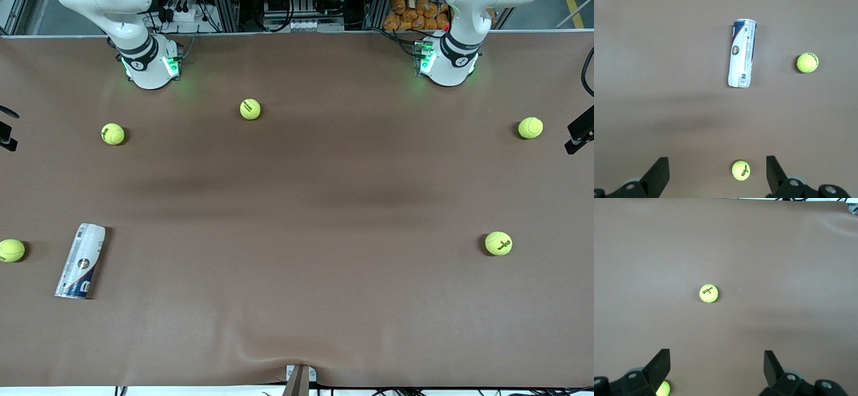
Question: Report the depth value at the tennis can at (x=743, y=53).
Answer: 518 mm

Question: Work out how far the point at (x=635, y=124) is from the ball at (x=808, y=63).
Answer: 650 mm

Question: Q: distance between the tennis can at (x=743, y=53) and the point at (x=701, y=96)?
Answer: 213 mm

